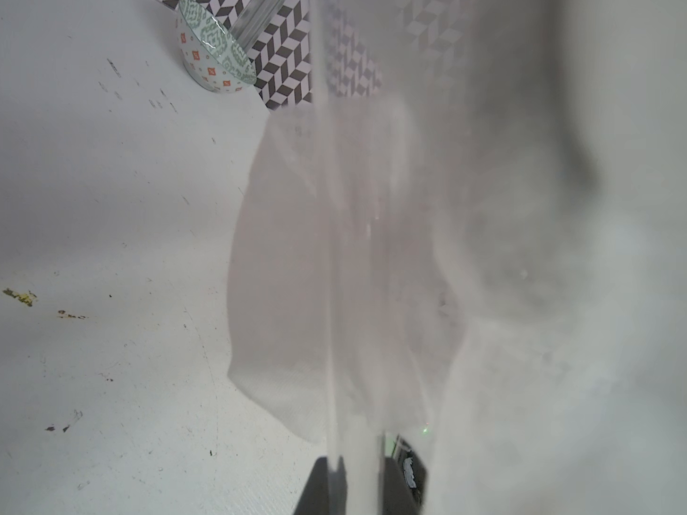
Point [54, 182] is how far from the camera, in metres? Its depth is about 0.240 metres.
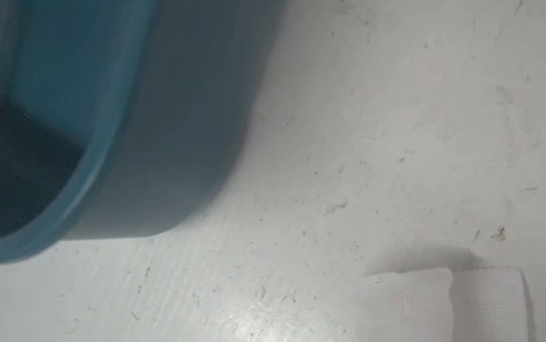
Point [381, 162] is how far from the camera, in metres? Its depth is about 0.145 metres.
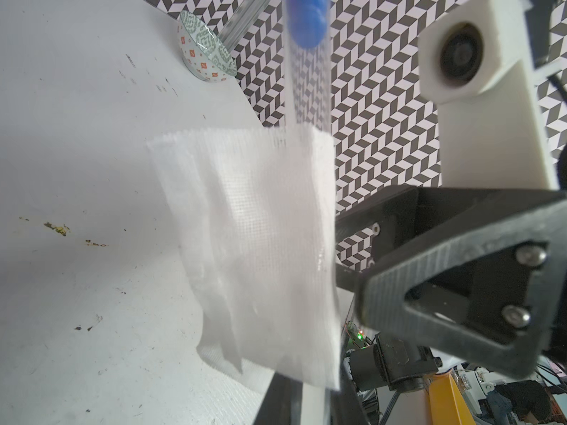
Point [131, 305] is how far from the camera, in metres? Its depth is about 0.216 metres.
